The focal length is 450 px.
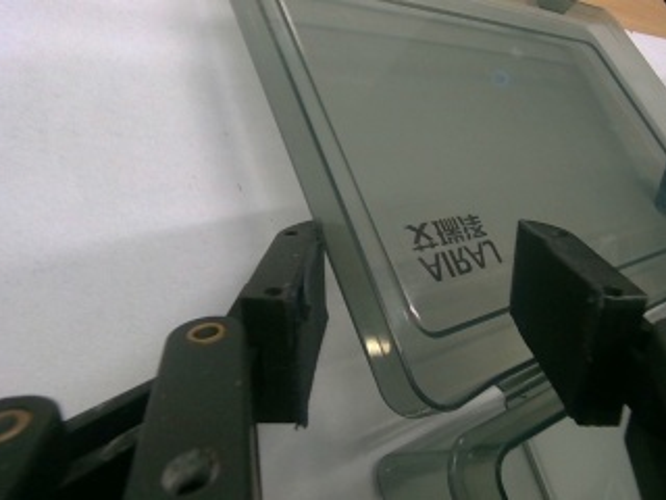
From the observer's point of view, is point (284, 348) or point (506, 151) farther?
point (506, 151)

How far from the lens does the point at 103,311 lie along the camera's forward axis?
93 mm

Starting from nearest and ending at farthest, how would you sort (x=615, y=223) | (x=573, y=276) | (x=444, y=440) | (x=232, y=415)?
1. (x=232, y=415)
2. (x=573, y=276)
3. (x=444, y=440)
4. (x=615, y=223)

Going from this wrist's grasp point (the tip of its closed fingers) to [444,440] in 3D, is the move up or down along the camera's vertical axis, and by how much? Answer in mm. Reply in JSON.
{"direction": "down", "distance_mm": 42}

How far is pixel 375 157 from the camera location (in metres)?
0.13

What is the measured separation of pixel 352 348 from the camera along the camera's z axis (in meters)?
0.11

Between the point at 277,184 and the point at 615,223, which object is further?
the point at 615,223

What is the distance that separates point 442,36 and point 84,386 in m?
0.17

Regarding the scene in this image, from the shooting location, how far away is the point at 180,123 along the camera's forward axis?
0.12m

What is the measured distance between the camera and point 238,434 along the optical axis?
0.05m

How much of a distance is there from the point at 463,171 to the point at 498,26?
10.2cm

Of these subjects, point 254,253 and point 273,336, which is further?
point 254,253

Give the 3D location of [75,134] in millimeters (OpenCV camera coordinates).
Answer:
(-56, -25, 104)

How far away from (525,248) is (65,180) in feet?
0.32

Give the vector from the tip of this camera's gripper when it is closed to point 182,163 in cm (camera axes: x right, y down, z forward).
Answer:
(-5.6, -2.3, 0.2)

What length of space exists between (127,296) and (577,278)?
3.36 inches

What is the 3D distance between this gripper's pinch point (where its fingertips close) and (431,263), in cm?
1.4

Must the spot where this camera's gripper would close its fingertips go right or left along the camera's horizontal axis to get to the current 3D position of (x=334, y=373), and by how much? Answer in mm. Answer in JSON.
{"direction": "left", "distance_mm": 20}

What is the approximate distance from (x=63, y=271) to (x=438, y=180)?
0.339ft

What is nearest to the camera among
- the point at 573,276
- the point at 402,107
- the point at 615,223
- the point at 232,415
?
the point at 232,415

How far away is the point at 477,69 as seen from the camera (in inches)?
7.21

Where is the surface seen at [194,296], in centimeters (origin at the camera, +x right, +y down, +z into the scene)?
(-3.0, 1.0, 10.1)

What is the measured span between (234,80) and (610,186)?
162mm

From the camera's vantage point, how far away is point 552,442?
12.7 centimetres

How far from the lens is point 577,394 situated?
69mm

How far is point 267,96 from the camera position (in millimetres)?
120

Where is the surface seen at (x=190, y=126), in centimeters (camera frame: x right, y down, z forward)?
(-3.6, -3.1, 11.7)
